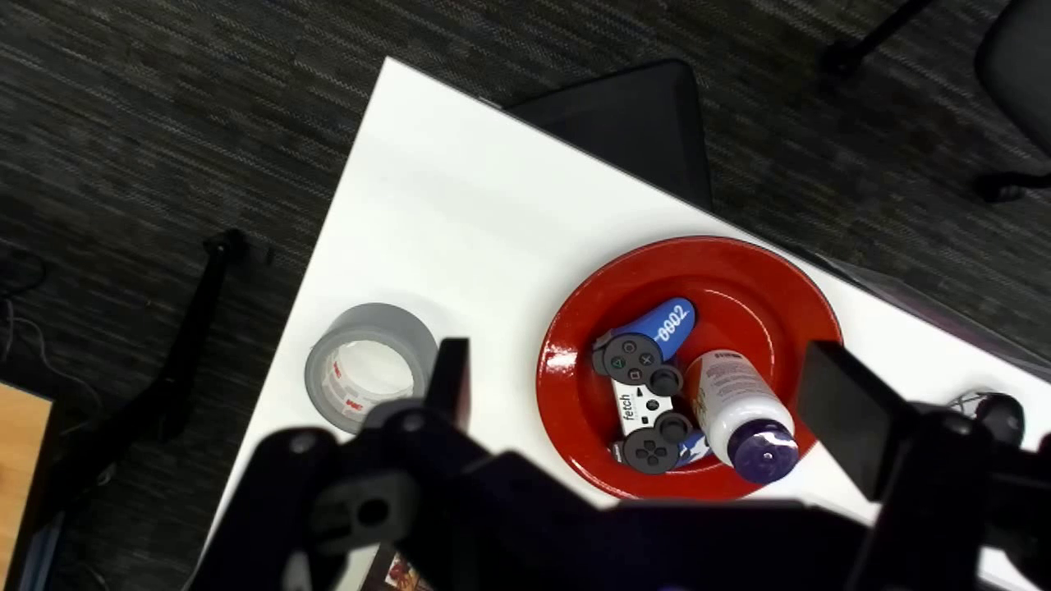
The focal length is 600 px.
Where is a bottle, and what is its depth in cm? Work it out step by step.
Location: (745, 421)
Endpoints: (694, 360), (784, 475)
Size in pixels = sqrt((784 - 694)^2 + (475 - 360)^2) = 146 px
True size: about 12.0 cm
Depth = focal length * true size / size in pixels = 600 * 12.0 / 146 = 49.3 cm
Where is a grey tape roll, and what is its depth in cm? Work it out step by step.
Location: (378, 322)
Endpoints: (309, 395), (428, 329)
Size in pixels = sqrt((428 - 309)^2 + (395 - 329)^2) = 136 px
True size: about 10.9 cm
Depth = focal length * true size / size in pixels = 600 * 10.9 / 136 = 48.1 cm
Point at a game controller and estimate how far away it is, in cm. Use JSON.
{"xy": [633, 351], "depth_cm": 48.3}
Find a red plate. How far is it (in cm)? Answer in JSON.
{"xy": [764, 313], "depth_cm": 51.9}
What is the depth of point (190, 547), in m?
1.527
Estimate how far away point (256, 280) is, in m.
1.319
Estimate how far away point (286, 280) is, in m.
1.320
